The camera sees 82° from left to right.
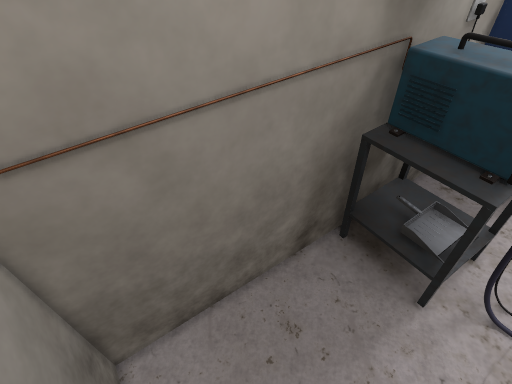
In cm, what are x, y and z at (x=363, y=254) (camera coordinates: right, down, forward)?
(53.8, 31.3, 147.1)

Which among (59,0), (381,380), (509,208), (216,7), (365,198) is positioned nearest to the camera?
(59,0)

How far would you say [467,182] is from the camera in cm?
91.9

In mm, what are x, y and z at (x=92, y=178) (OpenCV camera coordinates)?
(-379, -31, 681)

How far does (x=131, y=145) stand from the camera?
27.17 inches

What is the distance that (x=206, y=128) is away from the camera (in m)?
0.781

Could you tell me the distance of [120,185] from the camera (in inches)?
28.79

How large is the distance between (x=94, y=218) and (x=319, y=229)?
3.477ft

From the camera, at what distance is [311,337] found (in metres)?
1.193

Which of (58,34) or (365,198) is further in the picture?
(365,198)

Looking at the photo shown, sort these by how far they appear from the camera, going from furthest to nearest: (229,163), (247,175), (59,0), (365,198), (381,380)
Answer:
(365,198), (381,380), (247,175), (229,163), (59,0)

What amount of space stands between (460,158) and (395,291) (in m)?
0.647

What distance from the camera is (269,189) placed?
42.56 inches

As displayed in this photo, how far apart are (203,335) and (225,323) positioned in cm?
10.0

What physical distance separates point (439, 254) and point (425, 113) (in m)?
0.589

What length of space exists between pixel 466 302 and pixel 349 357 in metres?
0.587

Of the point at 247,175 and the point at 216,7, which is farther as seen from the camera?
the point at 247,175

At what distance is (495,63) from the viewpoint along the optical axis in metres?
0.839

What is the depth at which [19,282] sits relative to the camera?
0.714m

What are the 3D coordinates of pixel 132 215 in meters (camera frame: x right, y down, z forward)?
(-0.337, 0.064, 0.802)

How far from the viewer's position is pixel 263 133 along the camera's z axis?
90.8cm

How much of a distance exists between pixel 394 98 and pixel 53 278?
1240 mm
